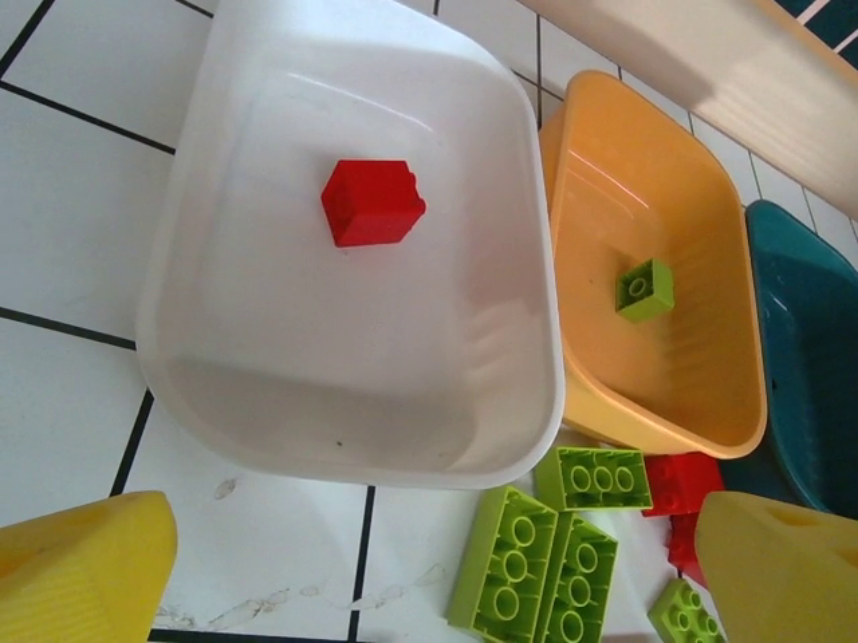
the red brick at (x=372, y=202) physical width (centimeters): 5.3
nearer item, the orange tray at (x=670, y=390) vs the red brick at (x=372, y=202): red brick
farther item, the white tray at (x=335, y=362) vs the lime brick at (x=645, y=290): lime brick
